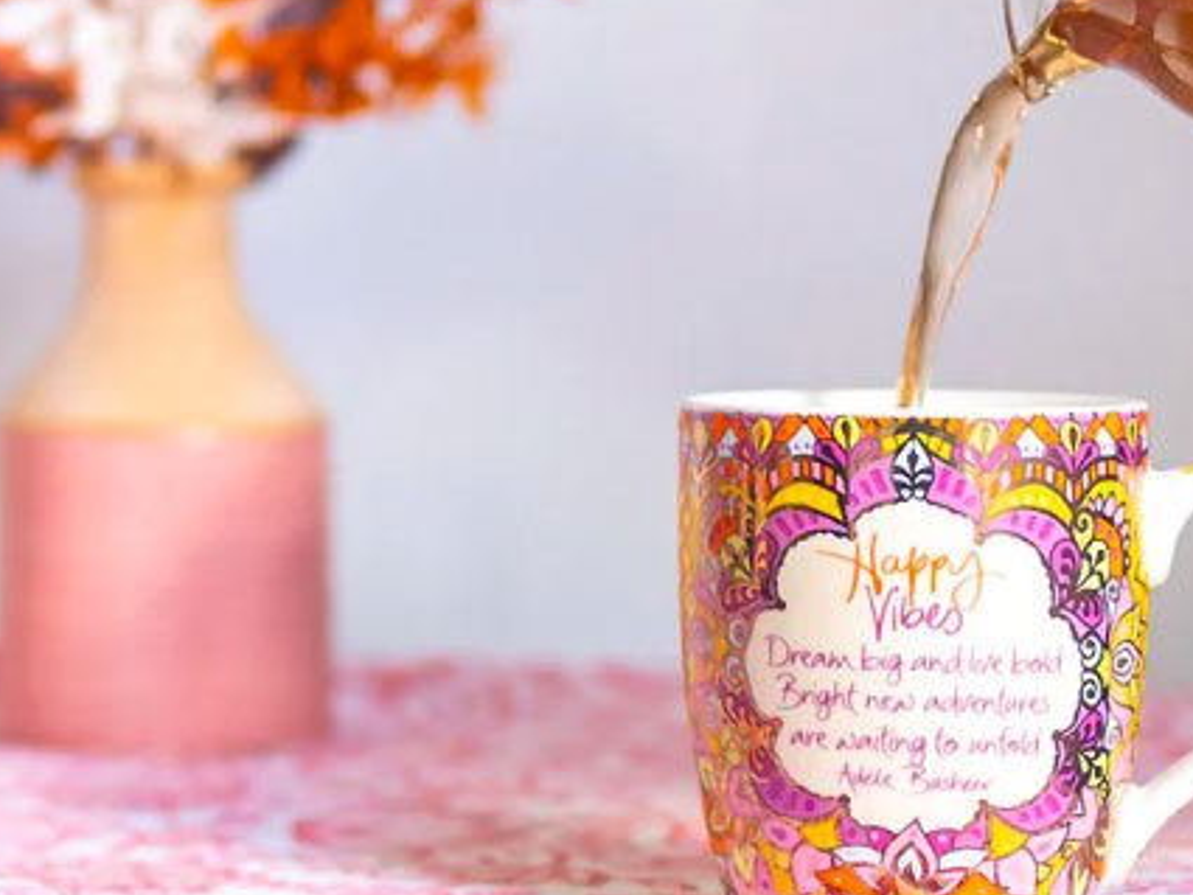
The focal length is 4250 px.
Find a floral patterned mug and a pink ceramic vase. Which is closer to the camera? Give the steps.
Floral patterned mug: pixel (944, 660), depth ≈ 85.6 cm
Pink ceramic vase: pixel (164, 500), depth ≈ 114.5 cm
Comparison: 85.6 < 114.5
Answer: floral patterned mug
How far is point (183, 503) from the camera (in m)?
1.147
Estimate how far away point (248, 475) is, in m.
1.152
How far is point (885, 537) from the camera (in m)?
0.858
